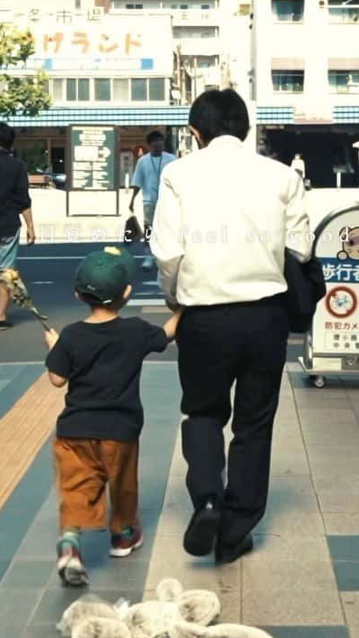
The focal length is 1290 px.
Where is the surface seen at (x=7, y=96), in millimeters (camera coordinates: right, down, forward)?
(-6098, -7899, 45498)

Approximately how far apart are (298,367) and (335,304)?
1075 millimetres

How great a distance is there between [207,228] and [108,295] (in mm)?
440

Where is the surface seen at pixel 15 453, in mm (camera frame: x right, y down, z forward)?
(-830, 679, 6621)

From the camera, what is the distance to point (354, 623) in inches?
165

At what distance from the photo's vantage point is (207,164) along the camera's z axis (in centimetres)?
460

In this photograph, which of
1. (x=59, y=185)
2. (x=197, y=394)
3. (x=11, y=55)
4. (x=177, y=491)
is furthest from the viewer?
(x=59, y=185)

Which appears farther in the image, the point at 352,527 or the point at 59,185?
the point at 59,185

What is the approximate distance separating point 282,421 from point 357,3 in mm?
56379

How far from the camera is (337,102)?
59741mm

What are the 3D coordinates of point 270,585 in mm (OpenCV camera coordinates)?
(318, 924, 4562)

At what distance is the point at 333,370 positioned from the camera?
336 inches

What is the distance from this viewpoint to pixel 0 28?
46088mm

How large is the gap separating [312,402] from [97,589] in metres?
3.68

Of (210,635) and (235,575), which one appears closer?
(210,635)

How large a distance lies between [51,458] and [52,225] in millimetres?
20704

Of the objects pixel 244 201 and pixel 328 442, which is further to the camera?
pixel 328 442

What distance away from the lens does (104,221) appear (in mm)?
28176

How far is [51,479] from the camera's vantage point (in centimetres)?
608

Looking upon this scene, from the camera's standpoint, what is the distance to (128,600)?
14.4 ft

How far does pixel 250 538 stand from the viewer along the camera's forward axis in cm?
501

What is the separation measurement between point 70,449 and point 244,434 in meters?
0.63

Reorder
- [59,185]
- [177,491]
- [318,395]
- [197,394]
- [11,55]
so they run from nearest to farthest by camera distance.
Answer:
[197,394] → [177,491] → [318,395] → [11,55] → [59,185]
